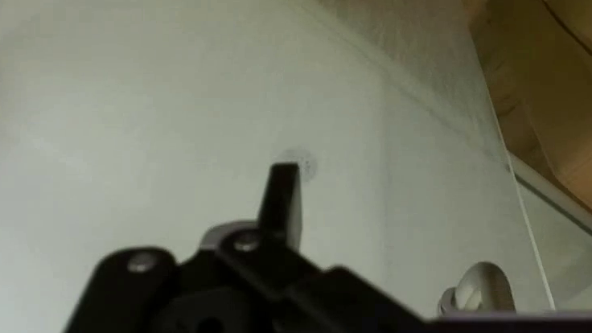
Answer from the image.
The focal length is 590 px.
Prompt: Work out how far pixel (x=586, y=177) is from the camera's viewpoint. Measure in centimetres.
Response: about 65.2 cm

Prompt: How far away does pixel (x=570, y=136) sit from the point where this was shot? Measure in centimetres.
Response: about 69.3 cm

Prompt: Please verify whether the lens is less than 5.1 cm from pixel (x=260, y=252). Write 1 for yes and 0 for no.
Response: 0

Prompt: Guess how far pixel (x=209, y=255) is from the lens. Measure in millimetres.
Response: about 121 mm

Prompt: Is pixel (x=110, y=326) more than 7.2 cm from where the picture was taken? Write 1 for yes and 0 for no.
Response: 1

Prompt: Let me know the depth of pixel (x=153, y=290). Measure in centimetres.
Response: about 10.7 cm

